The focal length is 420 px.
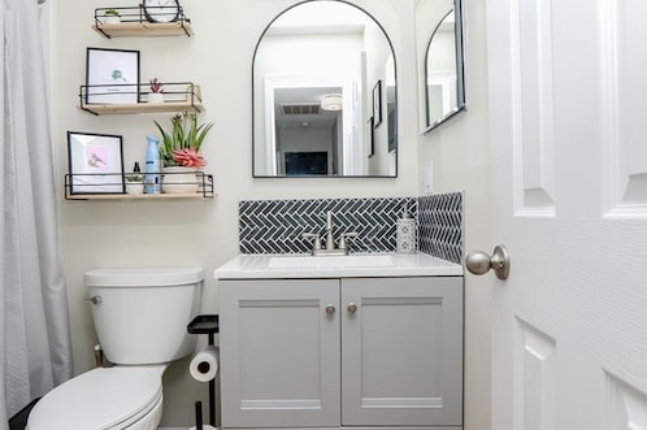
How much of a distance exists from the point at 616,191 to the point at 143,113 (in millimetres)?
1783

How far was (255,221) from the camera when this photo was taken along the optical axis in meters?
1.84

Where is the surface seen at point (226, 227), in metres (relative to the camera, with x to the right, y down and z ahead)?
(-0.43, 0.06, 1.84)

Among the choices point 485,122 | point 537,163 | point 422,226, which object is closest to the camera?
point 537,163

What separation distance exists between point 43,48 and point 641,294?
2.17 meters

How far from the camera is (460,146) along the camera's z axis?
139cm

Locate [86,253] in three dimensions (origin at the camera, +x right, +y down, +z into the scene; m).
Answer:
(-1.04, 0.17, 1.81)

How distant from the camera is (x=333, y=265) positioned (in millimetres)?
1465

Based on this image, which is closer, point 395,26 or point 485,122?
point 485,122

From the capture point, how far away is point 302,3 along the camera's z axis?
1.84 metres

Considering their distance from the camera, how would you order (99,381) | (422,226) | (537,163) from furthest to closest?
(422,226), (99,381), (537,163)

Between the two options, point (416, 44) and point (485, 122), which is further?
point (416, 44)

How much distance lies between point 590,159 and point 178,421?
1.89 meters

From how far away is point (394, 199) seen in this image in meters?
1.87

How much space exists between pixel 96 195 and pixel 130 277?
36cm

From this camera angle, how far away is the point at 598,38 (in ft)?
1.67

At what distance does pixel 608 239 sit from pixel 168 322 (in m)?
1.50

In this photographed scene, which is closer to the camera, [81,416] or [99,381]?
[81,416]

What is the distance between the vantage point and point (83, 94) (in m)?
1.78

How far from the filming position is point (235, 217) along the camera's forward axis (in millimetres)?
1845

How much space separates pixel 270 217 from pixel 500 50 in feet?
4.09

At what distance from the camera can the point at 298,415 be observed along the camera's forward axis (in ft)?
4.49

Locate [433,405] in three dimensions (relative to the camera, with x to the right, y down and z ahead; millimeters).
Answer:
(350, 612, 1387)
